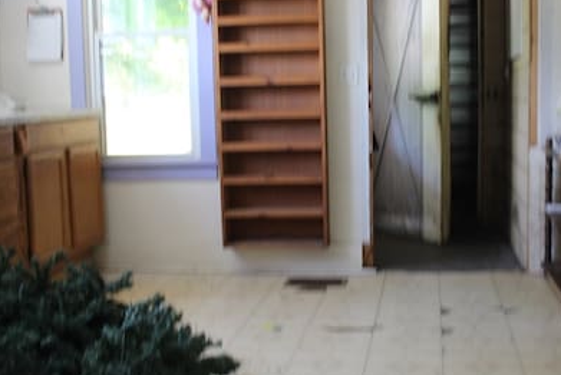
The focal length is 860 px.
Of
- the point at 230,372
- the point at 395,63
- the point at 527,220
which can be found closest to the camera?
the point at 230,372

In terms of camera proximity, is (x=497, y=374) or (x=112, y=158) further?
(x=112, y=158)

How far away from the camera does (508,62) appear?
19.4 ft

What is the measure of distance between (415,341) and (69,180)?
6.78 ft

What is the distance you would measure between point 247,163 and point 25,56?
143 cm

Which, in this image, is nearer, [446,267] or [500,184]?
[446,267]

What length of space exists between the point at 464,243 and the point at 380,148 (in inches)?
37.7

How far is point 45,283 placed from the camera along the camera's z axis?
312 centimetres

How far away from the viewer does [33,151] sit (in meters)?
4.18

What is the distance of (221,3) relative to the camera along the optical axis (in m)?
4.71

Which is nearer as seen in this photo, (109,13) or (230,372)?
(230,372)

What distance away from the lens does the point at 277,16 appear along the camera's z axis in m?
4.65

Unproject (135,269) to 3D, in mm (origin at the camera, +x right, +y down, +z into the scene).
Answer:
(-834, 472, 5027)

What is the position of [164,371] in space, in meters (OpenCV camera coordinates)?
(-0.36, 0.56, 2.67)

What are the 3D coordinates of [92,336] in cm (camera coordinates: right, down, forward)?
(-63, 50, 293)

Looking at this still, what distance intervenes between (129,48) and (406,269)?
203 cm

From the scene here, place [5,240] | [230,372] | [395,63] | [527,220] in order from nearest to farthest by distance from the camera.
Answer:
1. [230,372]
2. [5,240]
3. [527,220]
4. [395,63]

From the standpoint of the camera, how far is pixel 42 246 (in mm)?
4277

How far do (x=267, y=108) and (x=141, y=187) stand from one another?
0.87 m

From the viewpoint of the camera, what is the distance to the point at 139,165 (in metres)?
4.96

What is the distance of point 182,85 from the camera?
4949 millimetres

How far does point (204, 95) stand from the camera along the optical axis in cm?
484

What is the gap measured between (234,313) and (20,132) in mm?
1302
